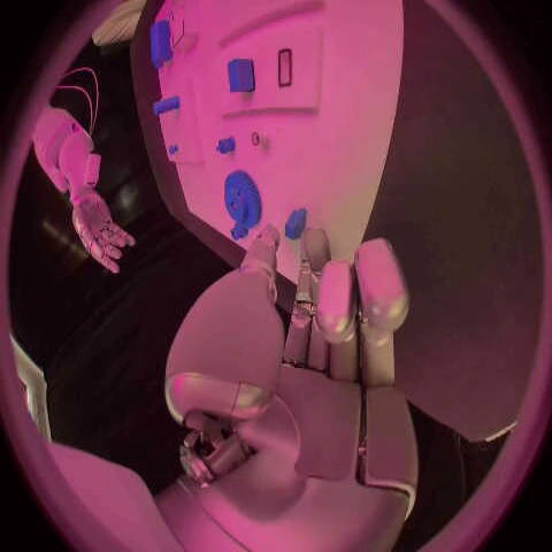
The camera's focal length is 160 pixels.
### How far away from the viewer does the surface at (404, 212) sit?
About 88 mm

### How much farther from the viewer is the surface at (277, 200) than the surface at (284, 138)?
About 43 mm

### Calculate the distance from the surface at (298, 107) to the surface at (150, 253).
About 1065 mm

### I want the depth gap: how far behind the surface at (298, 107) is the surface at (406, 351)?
About 59 mm

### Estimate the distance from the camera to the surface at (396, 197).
About 86 mm

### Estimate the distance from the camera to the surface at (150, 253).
About 773 mm

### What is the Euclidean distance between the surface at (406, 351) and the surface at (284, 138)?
About 233 mm

